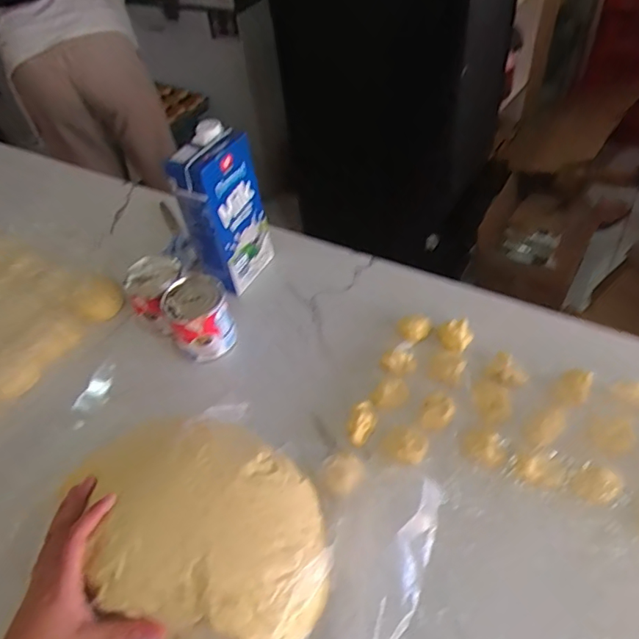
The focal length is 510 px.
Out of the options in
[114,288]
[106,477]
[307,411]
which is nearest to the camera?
[106,477]

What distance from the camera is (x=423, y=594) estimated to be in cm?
41.3

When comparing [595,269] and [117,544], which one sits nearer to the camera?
[117,544]

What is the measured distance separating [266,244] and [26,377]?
0.342 metres

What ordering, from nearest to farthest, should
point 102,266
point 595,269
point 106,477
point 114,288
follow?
point 106,477 → point 114,288 → point 102,266 → point 595,269

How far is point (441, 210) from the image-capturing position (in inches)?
62.80

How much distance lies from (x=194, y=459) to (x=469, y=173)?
139.1cm

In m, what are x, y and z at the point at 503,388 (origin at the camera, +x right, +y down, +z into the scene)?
(0.197, 0.074, 0.541)

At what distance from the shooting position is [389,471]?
1.584 feet

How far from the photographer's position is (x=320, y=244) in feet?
2.529

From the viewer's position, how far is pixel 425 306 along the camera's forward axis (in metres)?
0.635

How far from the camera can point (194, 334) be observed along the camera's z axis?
584 millimetres

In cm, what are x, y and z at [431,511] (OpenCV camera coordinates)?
(10.0, 17.1, 45.1)

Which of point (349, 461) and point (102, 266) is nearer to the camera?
point (349, 461)

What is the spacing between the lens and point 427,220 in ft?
5.368

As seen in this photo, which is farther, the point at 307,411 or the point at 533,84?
the point at 533,84

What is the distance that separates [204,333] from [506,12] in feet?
4.045

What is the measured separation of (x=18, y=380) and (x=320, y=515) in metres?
0.404

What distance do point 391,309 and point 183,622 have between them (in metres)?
0.403

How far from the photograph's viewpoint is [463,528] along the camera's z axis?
1.463ft

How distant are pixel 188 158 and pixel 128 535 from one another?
1.271ft

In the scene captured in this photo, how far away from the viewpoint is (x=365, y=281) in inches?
27.01

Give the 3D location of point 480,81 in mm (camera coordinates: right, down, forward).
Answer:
(419, -620, 1317)
